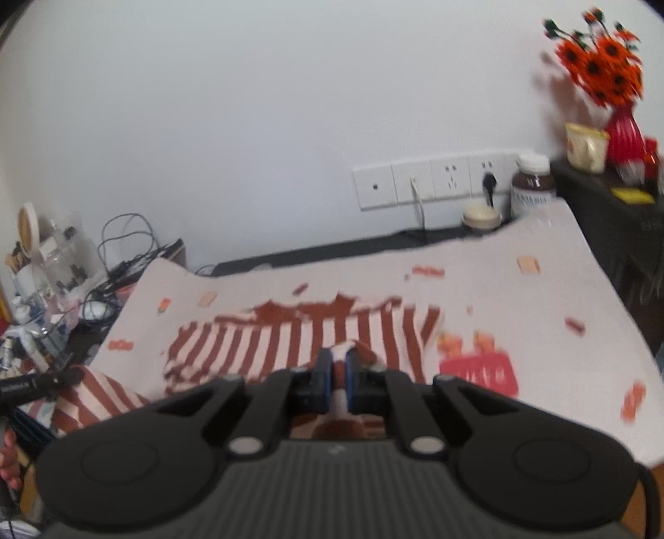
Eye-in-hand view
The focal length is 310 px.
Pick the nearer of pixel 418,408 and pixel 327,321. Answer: Pixel 418,408.
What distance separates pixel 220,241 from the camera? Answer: 77.2 cm.
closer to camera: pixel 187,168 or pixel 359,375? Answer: Pixel 359,375.
